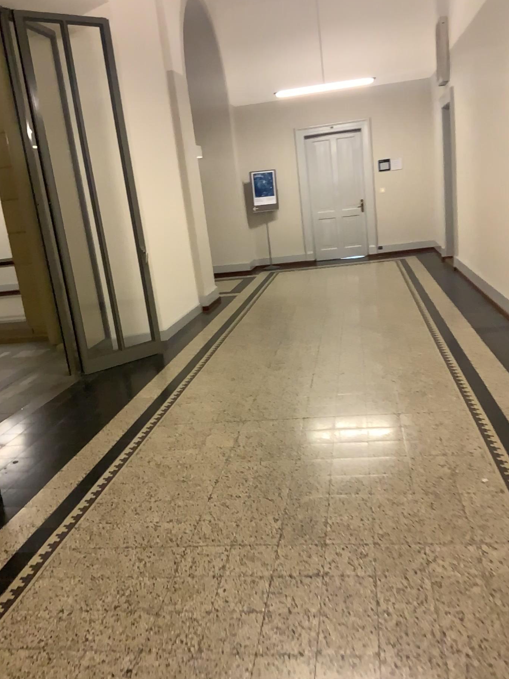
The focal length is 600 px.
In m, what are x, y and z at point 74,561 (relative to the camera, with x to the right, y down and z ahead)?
(-0.78, 0.97, 2.61)

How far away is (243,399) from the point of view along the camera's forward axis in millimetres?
4316

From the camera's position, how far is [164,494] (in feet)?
10.1

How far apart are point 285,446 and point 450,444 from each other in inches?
36.1

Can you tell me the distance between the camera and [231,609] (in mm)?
2189

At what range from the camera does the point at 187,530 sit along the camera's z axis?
2727 mm

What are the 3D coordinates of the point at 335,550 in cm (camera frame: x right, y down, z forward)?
(33, 86, 244)

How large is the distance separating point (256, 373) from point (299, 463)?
1636 millimetres

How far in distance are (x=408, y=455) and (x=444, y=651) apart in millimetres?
1380

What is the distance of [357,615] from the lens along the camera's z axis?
2.08 meters

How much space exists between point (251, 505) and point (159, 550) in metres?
0.49

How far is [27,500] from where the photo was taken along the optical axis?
3.22 m

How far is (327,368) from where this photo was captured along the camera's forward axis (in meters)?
4.77

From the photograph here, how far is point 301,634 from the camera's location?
2.02 meters

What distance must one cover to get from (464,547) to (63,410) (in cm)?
317

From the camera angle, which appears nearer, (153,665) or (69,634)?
(153,665)

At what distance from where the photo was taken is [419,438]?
3.38 m

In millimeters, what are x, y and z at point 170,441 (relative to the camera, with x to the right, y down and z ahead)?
(-526, 637, 3748)

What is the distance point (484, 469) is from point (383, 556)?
0.87 meters
